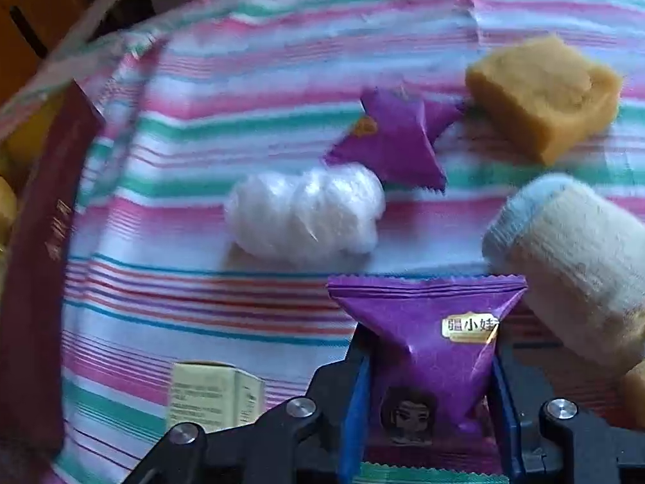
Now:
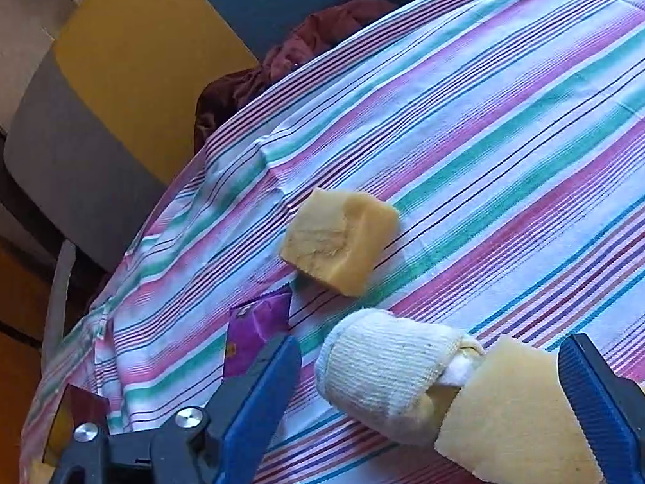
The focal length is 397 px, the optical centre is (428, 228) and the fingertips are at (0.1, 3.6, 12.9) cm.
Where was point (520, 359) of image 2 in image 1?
out of view
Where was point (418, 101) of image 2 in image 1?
out of view
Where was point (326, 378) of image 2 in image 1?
[529, 228]
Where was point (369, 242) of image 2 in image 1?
[595, 121]
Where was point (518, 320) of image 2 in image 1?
out of view
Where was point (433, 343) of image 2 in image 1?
out of view
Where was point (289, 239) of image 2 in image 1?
[497, 60]
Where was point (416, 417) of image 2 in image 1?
[637, 326]
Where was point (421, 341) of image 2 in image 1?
out of view
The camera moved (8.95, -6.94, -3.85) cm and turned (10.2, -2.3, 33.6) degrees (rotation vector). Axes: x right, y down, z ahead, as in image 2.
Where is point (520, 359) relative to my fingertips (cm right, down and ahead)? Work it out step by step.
Match in image 1: out of view, so can't triangulate
Estimated depth ≈ 14.4 cm
Right of the camera ≈ 3.5 cm
Down from the camera ≈ 5.1 cm
Offset = (right, down, depth) - fingertips = (3.5, 5.1, 14.4) - (0.1, 3.6, 12.9) = (3.4, 1.5, 1.5) cm
If I closed now, would that point be between the fingertips? maybe
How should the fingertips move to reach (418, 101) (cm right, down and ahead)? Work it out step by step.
Match in image 1: out of view, so can't triangulate
Estimated depth ≈ 30.1 cm
Right of the camera ≈ -0.9 cm
Down from the camera ≈ -10.0 cm
Offset = (right, down, depth) - fingertips = (-0.9, -10.0, 30.1) - (0.1, 3.6, 12.9) = (-1.0, -13.6, 17.2) cm
If I closed now, would that point be between the fingertips? no
